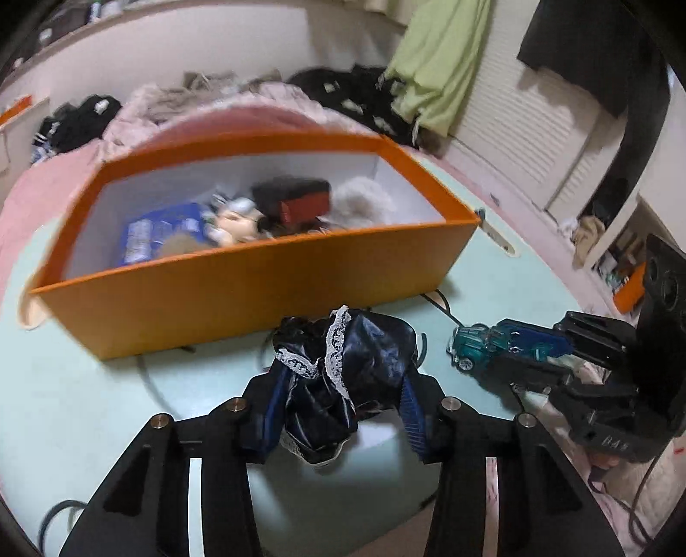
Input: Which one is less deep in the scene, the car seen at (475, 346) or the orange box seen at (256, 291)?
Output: The orange box
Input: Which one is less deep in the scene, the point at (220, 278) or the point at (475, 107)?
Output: The point at (220, 278)
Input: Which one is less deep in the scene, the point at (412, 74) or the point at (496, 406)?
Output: The point at (496, 406)
